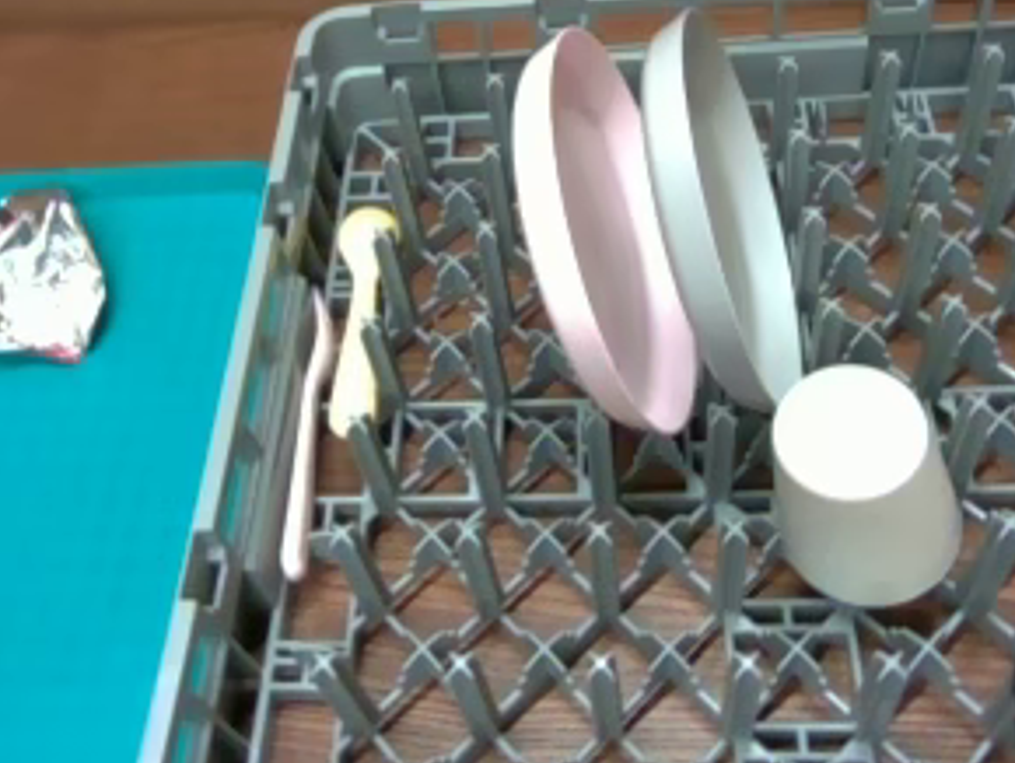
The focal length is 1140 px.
the small white cup broader than 9cm
(Y/N) N.
